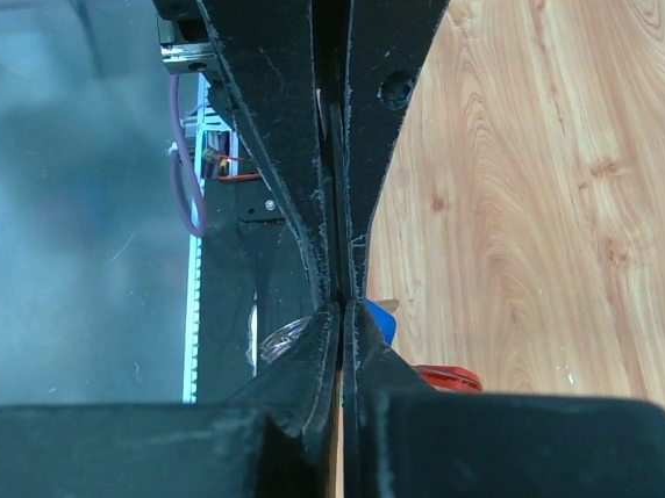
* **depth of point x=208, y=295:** 48 centimetres
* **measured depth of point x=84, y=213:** 52 centimetres
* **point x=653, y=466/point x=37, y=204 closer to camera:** point x=653, y=466
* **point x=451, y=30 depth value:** 56 centimetres
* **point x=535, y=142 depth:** 50 centimetres
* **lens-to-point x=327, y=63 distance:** 11 centimetres
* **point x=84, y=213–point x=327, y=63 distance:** 49 centimetres
